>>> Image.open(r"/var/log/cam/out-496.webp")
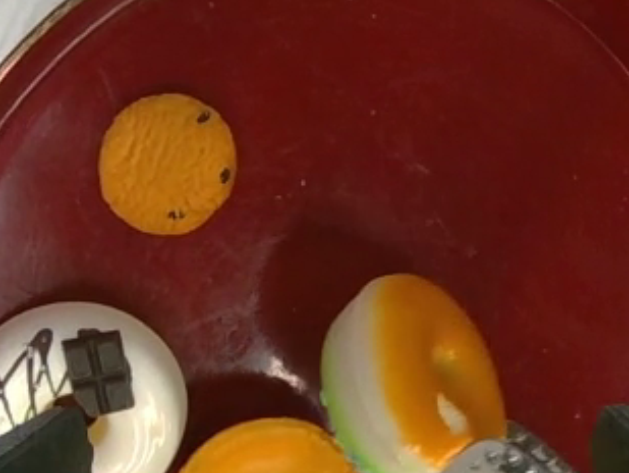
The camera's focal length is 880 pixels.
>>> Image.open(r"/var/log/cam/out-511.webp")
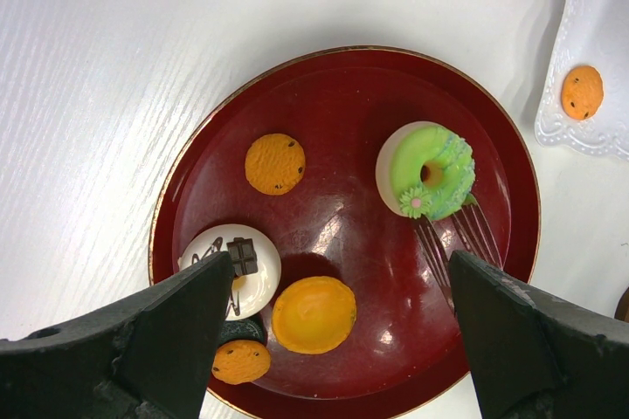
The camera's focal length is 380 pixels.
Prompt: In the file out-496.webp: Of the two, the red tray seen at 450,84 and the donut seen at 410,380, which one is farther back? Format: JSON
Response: {"answer": "red tray"}

